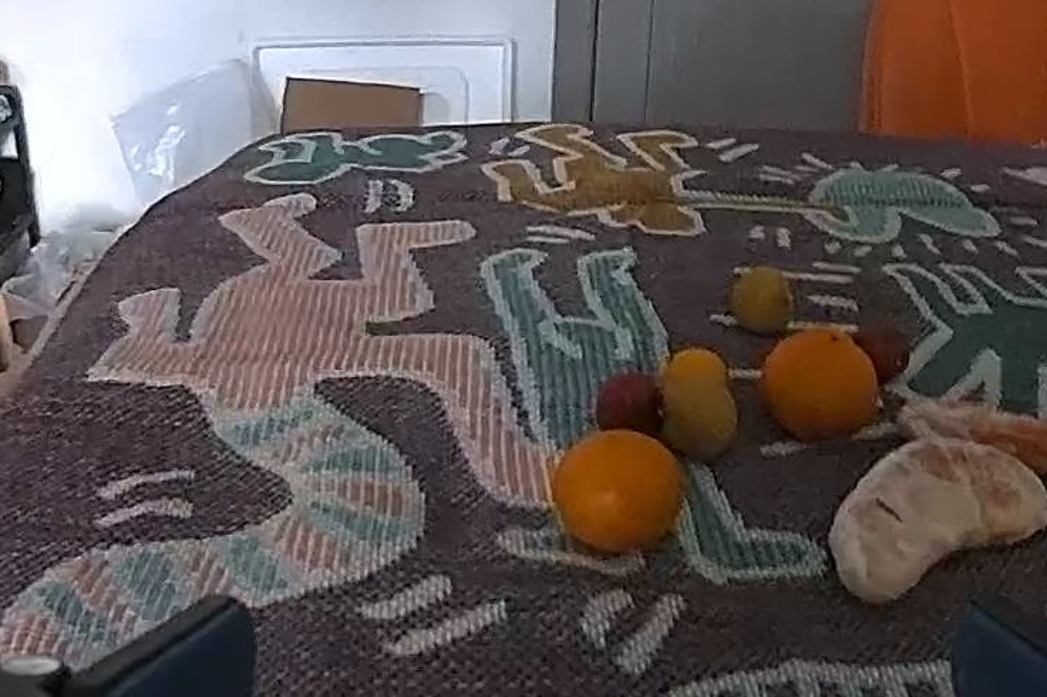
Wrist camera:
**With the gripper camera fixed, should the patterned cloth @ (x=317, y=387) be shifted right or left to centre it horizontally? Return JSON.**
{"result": "right"}

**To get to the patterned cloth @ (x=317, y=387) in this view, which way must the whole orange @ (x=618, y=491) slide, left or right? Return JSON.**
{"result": "left"}

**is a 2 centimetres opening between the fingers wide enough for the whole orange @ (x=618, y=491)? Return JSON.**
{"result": false}

